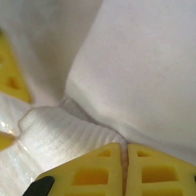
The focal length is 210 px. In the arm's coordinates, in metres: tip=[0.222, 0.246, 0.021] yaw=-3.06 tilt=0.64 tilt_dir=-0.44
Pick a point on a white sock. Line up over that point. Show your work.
White sock: pixel (178, 51)
Where the gripper would land: (130, 145)
Gap right in the image ≈ 0.021 m
Gap up in the image ≈ 0.045 m
Image right, in the arm's axes = (cos(yaw), sin(yaw)) = (cos(-3.06), sin(-3.06)) = (-0.997, -0.082)
Image up, in the arm's axes = (-sin(yaw), cos(yaw)) = (0.082, -0.997)
Move = gap right · image right + gap up · image up = 0.021 · (-0.997, -0.082) + 0.045 · (0.082, -0.997) = (-0.017, -0.047) m
Goal = tip + move = (0.222, 0.246) + (-0.017, -0.047) = (0.205, 0.199) m
Length of the move = √((-0.017)² + (-0.047)²) = 0.050 m
Lined up before the move (within 0.02 m)? 0.050 ≥ 0.02, so no
